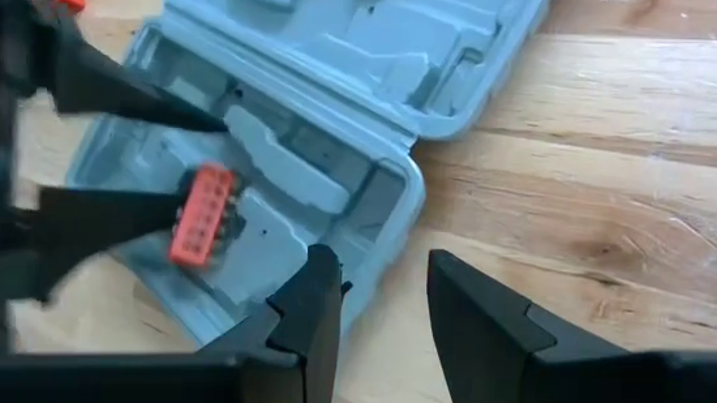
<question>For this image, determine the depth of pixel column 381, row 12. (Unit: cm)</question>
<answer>19.5 cm.</answer>
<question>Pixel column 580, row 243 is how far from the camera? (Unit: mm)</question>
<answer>155 mm.</answer>
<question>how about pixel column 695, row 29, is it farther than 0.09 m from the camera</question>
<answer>Yes.</answer>
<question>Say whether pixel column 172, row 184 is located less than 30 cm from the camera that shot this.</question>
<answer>Yes.</answer>
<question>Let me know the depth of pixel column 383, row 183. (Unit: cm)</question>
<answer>18.2 cm.</answer>
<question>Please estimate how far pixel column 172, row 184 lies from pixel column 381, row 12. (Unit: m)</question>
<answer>0.135 m.</answer>
